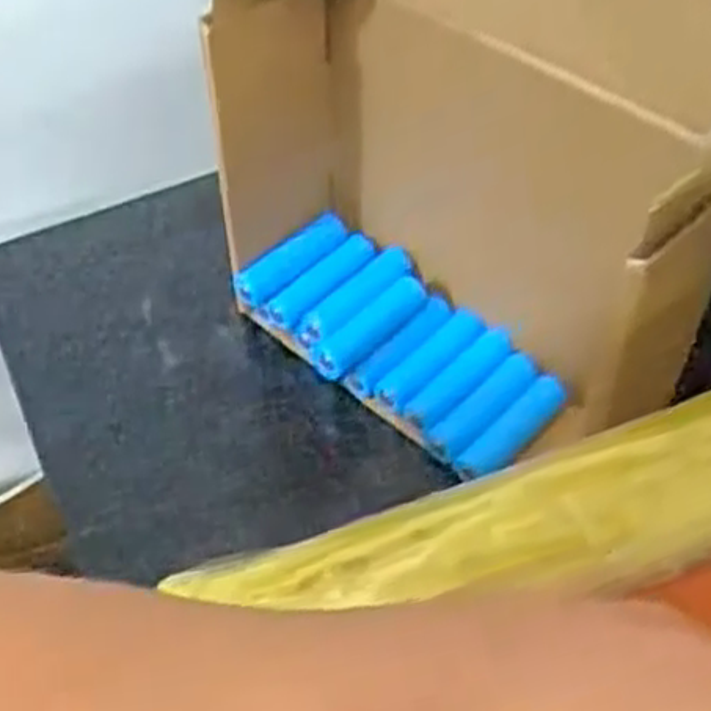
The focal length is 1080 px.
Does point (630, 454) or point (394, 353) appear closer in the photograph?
point (630, 454)

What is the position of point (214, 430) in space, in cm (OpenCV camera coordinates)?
(-5.7, 3.1, 43.6)

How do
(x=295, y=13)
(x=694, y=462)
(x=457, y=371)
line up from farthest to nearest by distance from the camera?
(x=457, y=371)
(x=295, y=13)
(x=694, y=462)

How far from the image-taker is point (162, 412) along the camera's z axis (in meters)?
0.427

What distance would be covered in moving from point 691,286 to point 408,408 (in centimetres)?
12.3

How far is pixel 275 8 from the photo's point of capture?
35.1cm

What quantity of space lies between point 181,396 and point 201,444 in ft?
0.073

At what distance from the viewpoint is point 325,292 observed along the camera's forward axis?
41.6 centimetres

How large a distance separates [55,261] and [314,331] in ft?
0.405

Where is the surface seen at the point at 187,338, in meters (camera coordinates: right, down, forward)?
(-0.067, -0.007, 0.428)

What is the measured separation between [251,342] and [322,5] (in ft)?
0.440

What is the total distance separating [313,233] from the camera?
415 millimetres

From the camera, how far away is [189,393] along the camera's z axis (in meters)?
0.429

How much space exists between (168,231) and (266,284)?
6.2 centimetres

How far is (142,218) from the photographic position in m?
0.464

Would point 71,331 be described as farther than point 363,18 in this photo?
Yes

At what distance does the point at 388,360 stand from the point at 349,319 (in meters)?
0.021

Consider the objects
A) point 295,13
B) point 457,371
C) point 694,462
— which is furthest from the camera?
point 457,371

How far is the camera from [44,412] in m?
0.417

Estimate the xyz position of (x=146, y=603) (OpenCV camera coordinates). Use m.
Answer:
(-0.037, 0.044, 0.189)

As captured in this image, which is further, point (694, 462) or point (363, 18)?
point (363, 18)

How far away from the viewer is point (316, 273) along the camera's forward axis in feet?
1.364

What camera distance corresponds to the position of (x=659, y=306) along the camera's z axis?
11.58 inches
